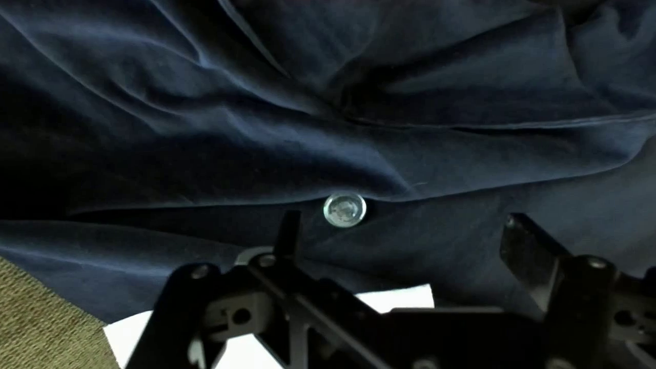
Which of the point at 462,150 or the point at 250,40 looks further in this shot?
the point at 462,150

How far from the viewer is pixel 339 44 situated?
16.5 centimetres

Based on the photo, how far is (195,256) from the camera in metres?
0.178

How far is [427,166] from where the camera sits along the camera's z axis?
0.584 ft

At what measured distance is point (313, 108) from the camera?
17.4 cm

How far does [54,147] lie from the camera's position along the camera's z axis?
184mm

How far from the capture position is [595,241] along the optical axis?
0.722 feet

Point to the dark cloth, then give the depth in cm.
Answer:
[307, 167], 18.9 cm

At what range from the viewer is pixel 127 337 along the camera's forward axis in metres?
0.202

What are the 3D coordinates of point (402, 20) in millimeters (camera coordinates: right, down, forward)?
(34, -77, 175)

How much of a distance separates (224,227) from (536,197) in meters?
0.167

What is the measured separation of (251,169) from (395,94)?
0.279ft

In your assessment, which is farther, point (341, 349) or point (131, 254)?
point (131, 254)

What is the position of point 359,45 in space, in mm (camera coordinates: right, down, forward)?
(13, -63, 168)

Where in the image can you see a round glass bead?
(345, 209)

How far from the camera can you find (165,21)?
0.469 feet

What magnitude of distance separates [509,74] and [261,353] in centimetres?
19.9

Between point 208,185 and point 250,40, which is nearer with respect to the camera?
point 250,40

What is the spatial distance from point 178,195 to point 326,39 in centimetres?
10.4
